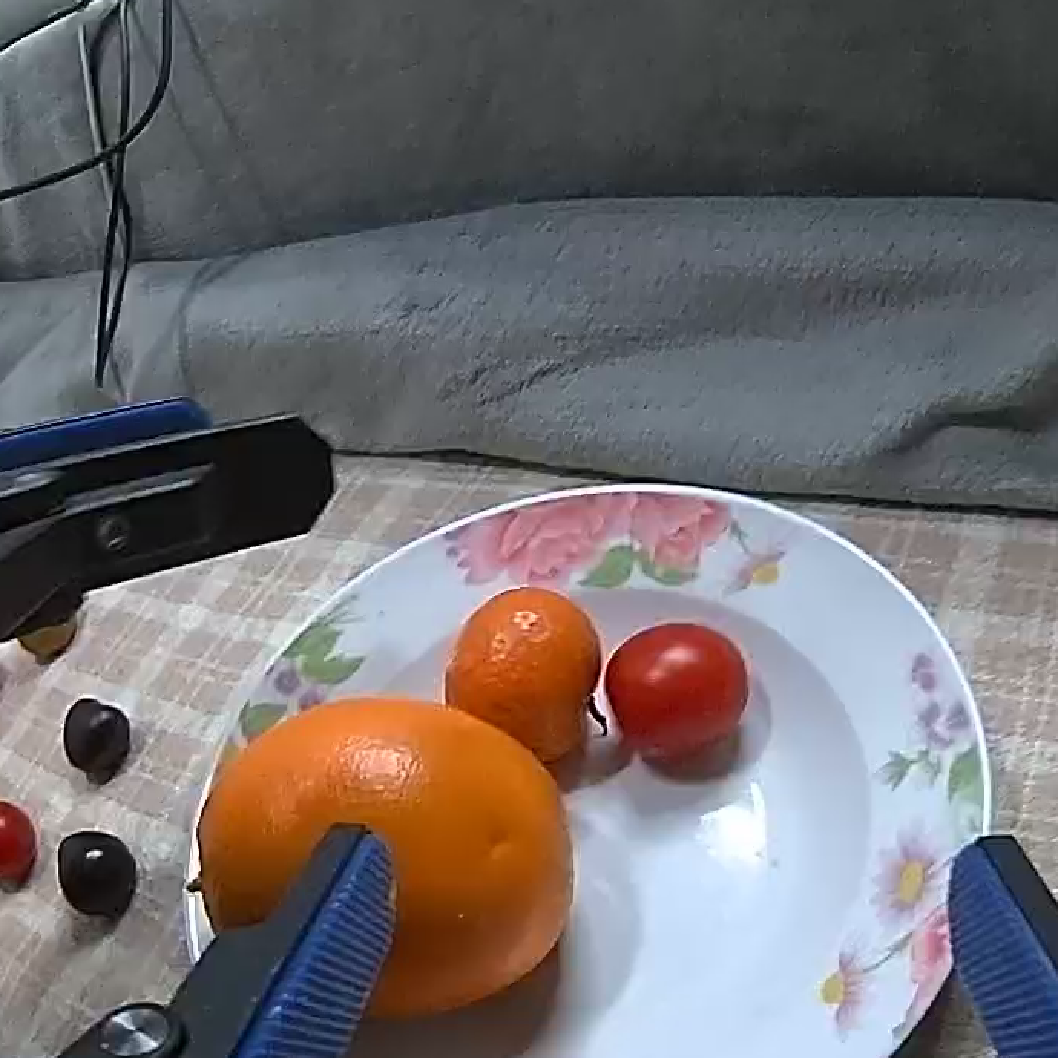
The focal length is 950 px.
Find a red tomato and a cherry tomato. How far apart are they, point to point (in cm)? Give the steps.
Red tomato: at (678, 692), depth ≈ 20.9 cm
Cherry tomato: at (0, 841), depth ≈ 22.8 cm
Gap in the image plane ≈ 21.0 cm
Depth gap = 22.8 - 20.9 = 1.9 cm
Distance = √(gap in the image plane² + depth gap²) = √(21.0² + 1.9²) = 21.1 cm
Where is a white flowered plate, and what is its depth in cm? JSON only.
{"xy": [778, 906], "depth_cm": 19.2}
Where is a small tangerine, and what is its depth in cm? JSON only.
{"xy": [522, 669], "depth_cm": 20.7}
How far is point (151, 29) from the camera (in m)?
0.281
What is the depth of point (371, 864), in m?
0.109
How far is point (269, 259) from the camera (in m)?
0.328
